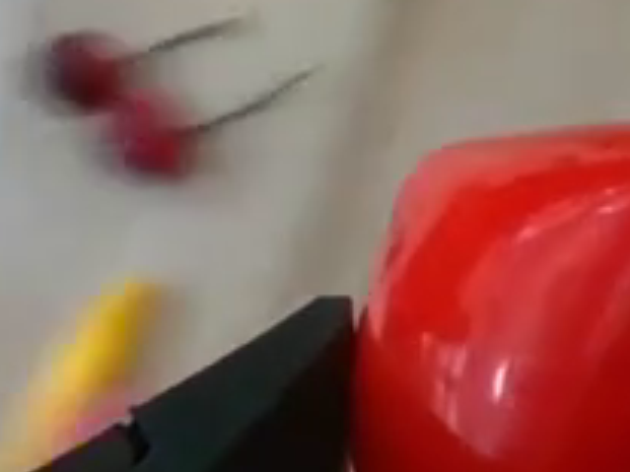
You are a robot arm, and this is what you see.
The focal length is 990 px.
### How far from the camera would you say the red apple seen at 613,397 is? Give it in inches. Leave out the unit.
3.1

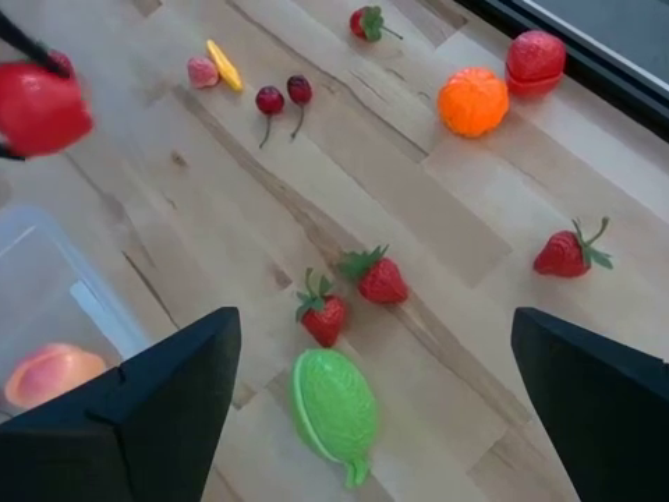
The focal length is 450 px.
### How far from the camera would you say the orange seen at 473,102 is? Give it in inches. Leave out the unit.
12.9

